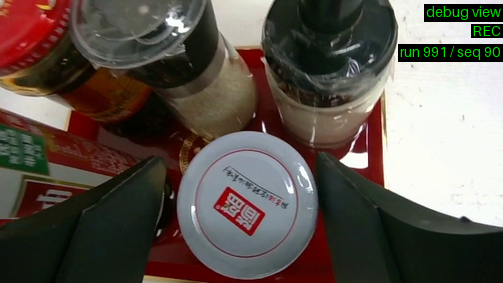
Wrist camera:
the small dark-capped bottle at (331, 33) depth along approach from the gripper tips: 1 inch.
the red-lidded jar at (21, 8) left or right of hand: Left.
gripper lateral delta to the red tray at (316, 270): 2 inches to the right.
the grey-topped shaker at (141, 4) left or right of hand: Left.
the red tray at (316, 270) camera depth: 8 inches.
